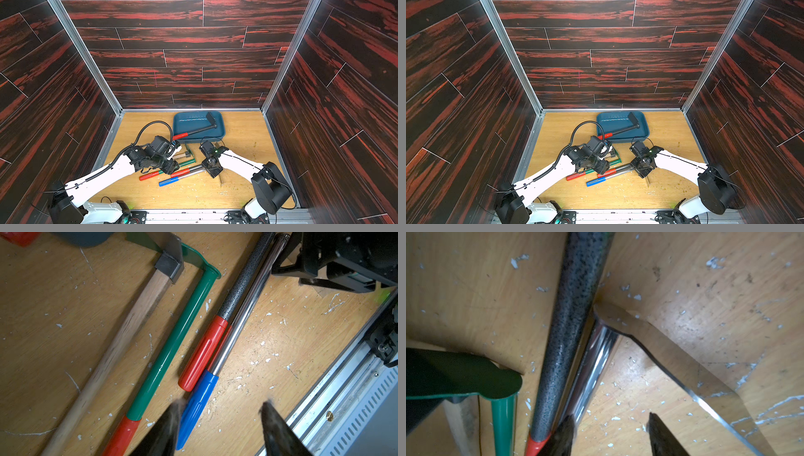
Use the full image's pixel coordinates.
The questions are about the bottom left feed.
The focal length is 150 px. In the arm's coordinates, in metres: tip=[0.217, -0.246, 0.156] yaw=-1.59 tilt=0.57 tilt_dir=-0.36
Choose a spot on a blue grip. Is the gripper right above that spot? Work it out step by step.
Blue grip: pixel (197, 407)
Going straight down, the gripper lands at: (197, 366)
Gap right in the picture ~ -0.001 m
Gap up in the picture ~ -0.055 m
Picture right, in the arm's axes = (cos(yaw), sin(yaw)) = (cos(-1.59), sin(-1.59)) = (-0.019, -1.000)
Picture up, in the arm's axes = (-sin(yaw), cos(yaw)) = (1.000, -0.019)
Move = gap right * picture right + gap up * picture up = -0.001 * (-0.019, -1.000) + (-0.055) * (1.000, -0.019) = (-0.055, 0.002) m
Target = tip + move = (0.217, -0.246) + (-0.055, 0.002) = (0.162, -0.244) m
Length of the move = sqrt((-0.055)**2 + 0.002**2) = 0.055 m
Lined up (within 0.02 m)? 0.055 >= 0.02, so no
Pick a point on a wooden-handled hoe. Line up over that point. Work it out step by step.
Wooden-handled hoe: pixel (128, 333)
Going straight down, the gripper lands at: (197, 366)
Gap right in the picture ~ -0.094 m
Gap up in the picture ~ 0.046 m
Picture right, in the arm's axes = (cos(yaw), sin(yaw)) = (cos(-1.59), sin(-1.59)) = (-0.019, -1.000)
Picture up, in the arm's axes = (-sin(yaw), cos(yaw)) = (1.000, -0.019)
Move = gap right * picture right + gap up * picture up = -0.094 * (-0.019, -1.000) + 0.046 * (1.000, -0.019) = (0.048, 0.093) m
Target = tip + move = (0.217, -0.246) + (0.048, 0.093) = (0.265, -0.153) m
Length of the move = sqrt(0.048**2 + 0.093**2) = 0.105 m
Lined up before moving (within 0.02 m)? 0.105 >= 0.02, so no
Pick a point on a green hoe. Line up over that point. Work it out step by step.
Green hoe: pixel (181, 333)
Going straight down, the gripper lands at: (197, 366)
Gap right in the picture ~ -0.023 m
Gap up in the picture ~ 0.046 m
Picture right, in the arm's axes = (cos(yaw), sin(yaw)) = (cos(-1.59), sin(-1.59)) = (-0.019, -1.000)
Picture up, in the arm's axes = (-sin(yaw), cos(yaw)) = (1.000, -0.019)
Move = gap right * picture right + gap up * picture up = -0.023 * (-0.019, -1.000) + 0.046 * (1.000, -0.019) = (0.046, 0.022) m
Target = tip + move = (0.217, -0.246) + (0.046, 0.022) = (0.263, -0.224) m
Length of the move = sqrt(0.046**2 + 0.022**2) = 0.051 m
Lined up before moving (within 0.02 m)? 0.051 >= 0.02, so no
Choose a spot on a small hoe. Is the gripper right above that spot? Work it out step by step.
Small hoe: pixel (250, 301)
Going straight down, the gripper lands at: (197, 366)
Gap right in the picture ~ 0.083 m
Gap up in the picture ~ 0.093 m
Picture right, in the arm's axes = (cos(yaw), sin(yaw)) = (cos(-1.59), sin(-1.59)) = (-0.019, -1.000)
Picture up, in the arm's axes = (-sin(yaw), cos(yaw)) = (1.000, -0.019)
Move = gap right * picture right + gap up * picture up = 0.083 * (-0.019, -1.000) + 0.093 * (1.000, -0.019) = (0.091, -0.085) m
Target = tip + move = (0.217, -0.246) + (0.091, -0.085) = (0.308, -0.331) m
Length of the move = sqrt(0.091**2 + (-0.085)**2) = 0.125 m
Lined up (within 0.02 m)? 0.125 >= 0.02, so no
